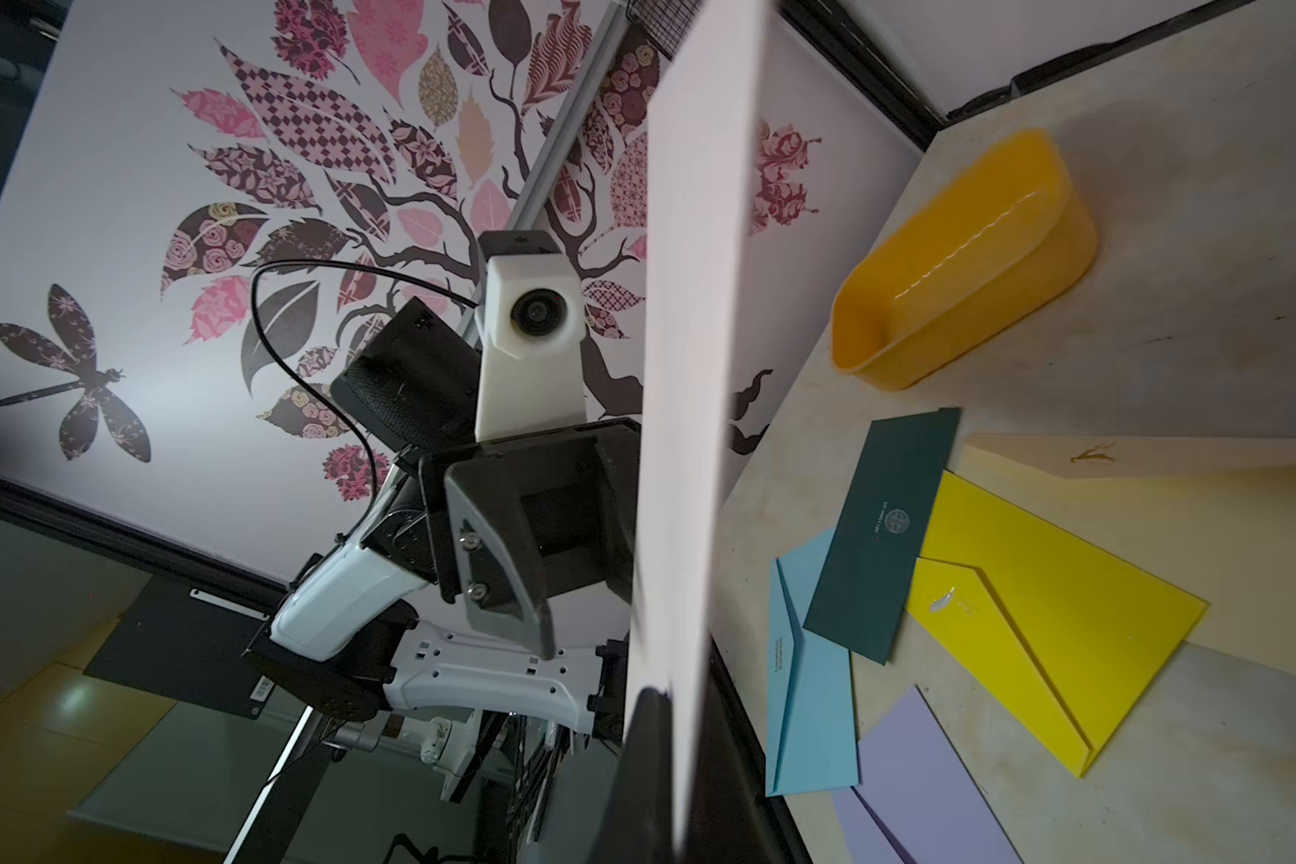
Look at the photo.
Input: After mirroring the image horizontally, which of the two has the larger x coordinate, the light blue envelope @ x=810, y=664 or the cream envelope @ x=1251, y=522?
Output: the light blue envelope
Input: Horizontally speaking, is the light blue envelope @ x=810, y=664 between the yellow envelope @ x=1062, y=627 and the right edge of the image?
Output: no
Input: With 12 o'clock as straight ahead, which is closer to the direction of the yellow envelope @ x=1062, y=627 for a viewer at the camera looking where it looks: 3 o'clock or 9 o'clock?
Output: 3 o'clock
